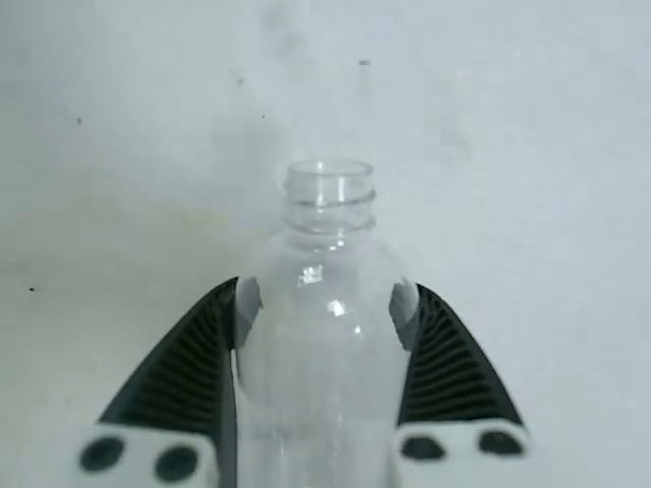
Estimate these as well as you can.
(1) Point (223, 350) is less than 5 centimetres from camera, true?
A) No B) Yes
Solution: A
(2) Looking at this photo, what's the depth of point (612, 133)?
A) 3.4 centimetres B) 8.1 centimetres C) 12.6 centimetres D) 5.2 centimetres
Solution: C
(3) Point (595, 313) — depth?
A) 23.9 centimetres B) 14.5 centimetres
Solution: B
(4) I want to know how far point (223, 350) is from point (567, 349).
A) 19.4 centimetres B) 11.0 centimetres C) 34.4 centimetres D) 6.2 centimetres
Solution: B
(5) How far into the scene is point (128, 125), counting from the camera?
A) 22.2 centimetres B) 12.3 centimetres
Solution: B
(6) How far is point (188, 218) from where the picture was taken?
A) 13.2 centimetres B) 24.2 centimetres
Solution: A
(7) How far is point (567, 349) from me, looking through this camera?
A) 14.9 centimetres B) 8.5 centimetres C) 25.9 centimetres
Solution: A
(8) Estimate the camera's range to point (360, 241).
A) 6.7 centimetres B) 13.4 centimetres C) 3.3 centimetres
Solution: B
